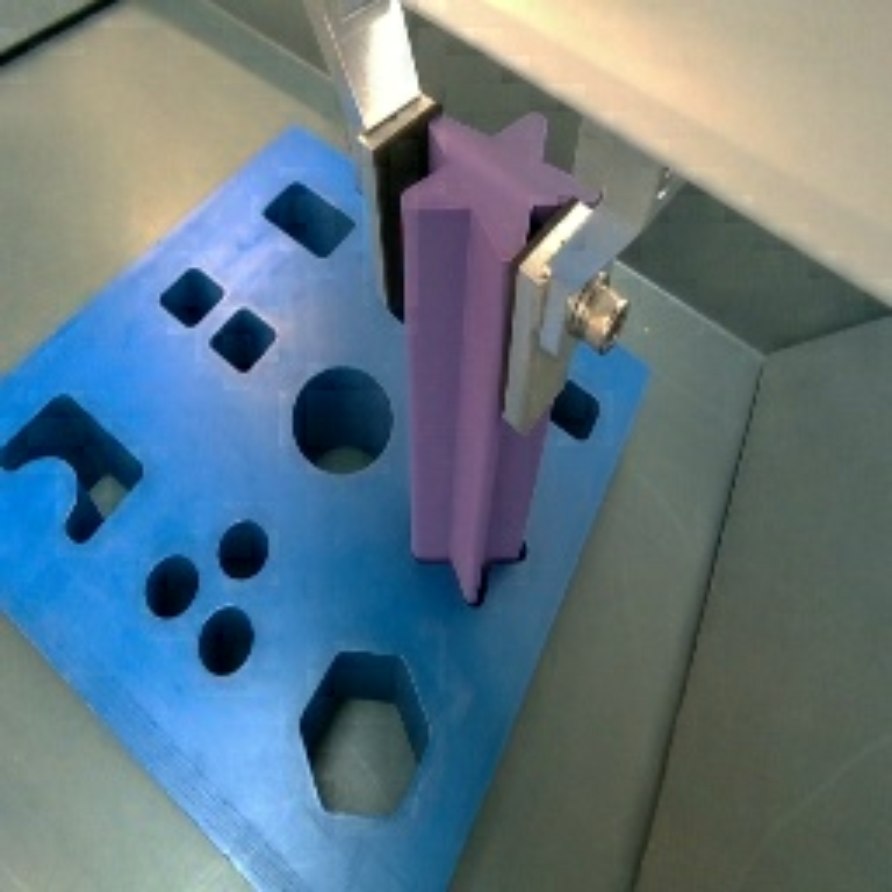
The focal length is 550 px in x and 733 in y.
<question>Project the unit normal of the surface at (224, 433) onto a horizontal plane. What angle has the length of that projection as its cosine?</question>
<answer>90°</answer>
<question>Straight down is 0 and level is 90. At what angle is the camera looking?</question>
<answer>35°</answer>
